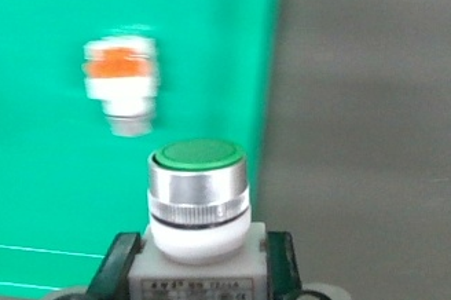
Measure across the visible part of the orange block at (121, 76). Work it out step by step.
True size ≈ 6.6 cm
Endpoints: (119, 36), (126, 135)
Size in pixels = √((126 − 119)² + (135 − 36)²) = 99 px
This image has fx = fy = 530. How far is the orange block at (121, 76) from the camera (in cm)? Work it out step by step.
Distance = focal length × true size / size in pixels = 530 × 6.6 / 99 = 35.3 cm
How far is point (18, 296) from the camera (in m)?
0.41
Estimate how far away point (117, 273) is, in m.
0.14
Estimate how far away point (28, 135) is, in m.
0.39
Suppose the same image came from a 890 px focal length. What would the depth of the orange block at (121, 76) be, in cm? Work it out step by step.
Distance = focal length × true size / size in pixels = 890 × 6.6 / 99 = 59.3 cm
